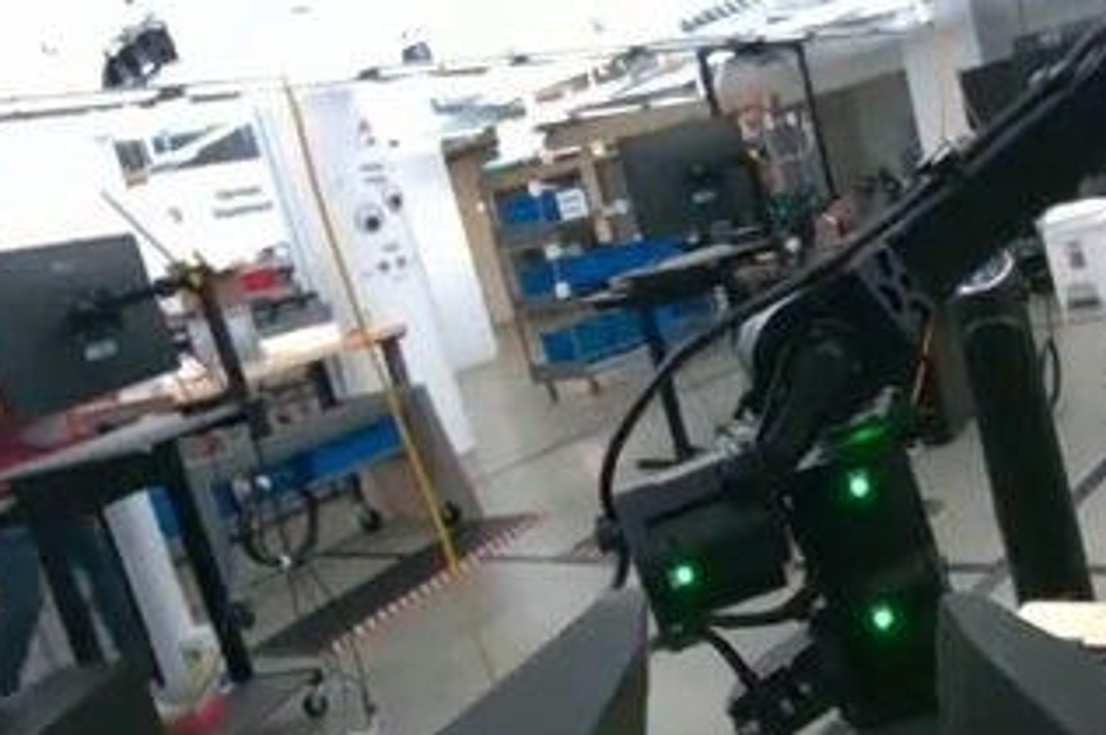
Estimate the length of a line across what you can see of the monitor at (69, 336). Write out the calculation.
Actual size ≈ 41.1 cm
Edges: (38, 248), (92, 400)
Apparent size = √((92 - 38)² + (400 - 248)²) = 161 px
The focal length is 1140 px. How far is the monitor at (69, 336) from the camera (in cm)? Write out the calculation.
Depth = focal length × actual size / apparent size = 1140 × 41.1 / 161 = 291.0 cm
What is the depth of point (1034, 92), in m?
0.46
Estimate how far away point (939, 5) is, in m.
5.57
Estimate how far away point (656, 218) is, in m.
4.79
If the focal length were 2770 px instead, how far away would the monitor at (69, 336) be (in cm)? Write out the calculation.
Depth = focal length × actual size / apparent size = 2770 × 41.1 / 161 = 707.1 cm
